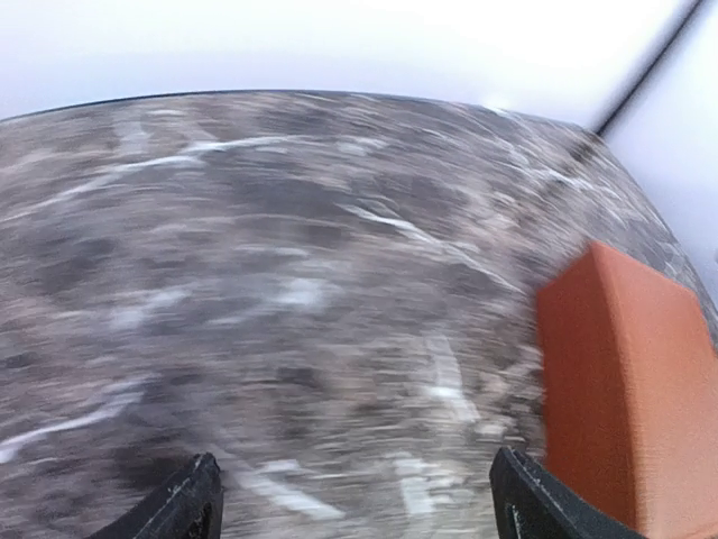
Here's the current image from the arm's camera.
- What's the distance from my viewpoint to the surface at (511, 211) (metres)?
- The camera is 0.383 metres from the surface at (511, 211).
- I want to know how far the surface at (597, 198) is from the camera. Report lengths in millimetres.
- About 484 millimetres.
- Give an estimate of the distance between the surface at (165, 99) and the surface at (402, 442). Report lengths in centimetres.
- Straight line: 36.7 centimetres.
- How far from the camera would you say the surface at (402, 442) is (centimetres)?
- It's roughly 21.9 centimetres from the lens.
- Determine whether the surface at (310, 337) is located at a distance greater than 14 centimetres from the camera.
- yes
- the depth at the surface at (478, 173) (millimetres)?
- 404 millimetres or so.
